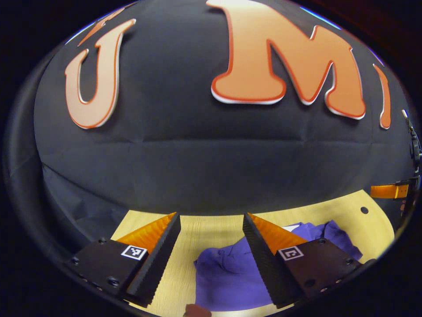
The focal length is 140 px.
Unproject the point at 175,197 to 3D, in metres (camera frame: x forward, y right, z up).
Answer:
(0.372, -0.099, -0.123)

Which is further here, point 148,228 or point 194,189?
point 194,189

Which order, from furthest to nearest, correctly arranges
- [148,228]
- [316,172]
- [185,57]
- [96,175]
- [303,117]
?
[96,175] → [316,172] → [303,117] → [185,57] → [148,228]

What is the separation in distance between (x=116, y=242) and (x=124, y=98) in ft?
0.88

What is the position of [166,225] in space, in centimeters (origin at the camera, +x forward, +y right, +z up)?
(11.1, -4.1, -7.0)

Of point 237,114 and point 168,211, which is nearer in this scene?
point 237,114

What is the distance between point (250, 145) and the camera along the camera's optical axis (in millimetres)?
254

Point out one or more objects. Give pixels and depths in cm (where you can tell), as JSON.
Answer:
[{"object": "booth wall", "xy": [211, 167], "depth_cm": 29.5}, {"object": "purple garment", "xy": [229, 273]}, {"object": "worktop", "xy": [211, 227], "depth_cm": 40.5}]

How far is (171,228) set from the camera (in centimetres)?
10.7

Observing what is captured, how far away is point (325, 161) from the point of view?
268 millimetres

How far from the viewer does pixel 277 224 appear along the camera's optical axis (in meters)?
0.38

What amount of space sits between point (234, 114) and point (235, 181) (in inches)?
6.90

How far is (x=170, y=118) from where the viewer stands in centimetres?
23.5

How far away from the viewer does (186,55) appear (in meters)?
0.17

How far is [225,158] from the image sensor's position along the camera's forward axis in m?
0.28

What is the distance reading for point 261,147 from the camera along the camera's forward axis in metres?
0.26

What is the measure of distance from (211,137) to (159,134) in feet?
0.34

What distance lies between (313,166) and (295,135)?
121 mm
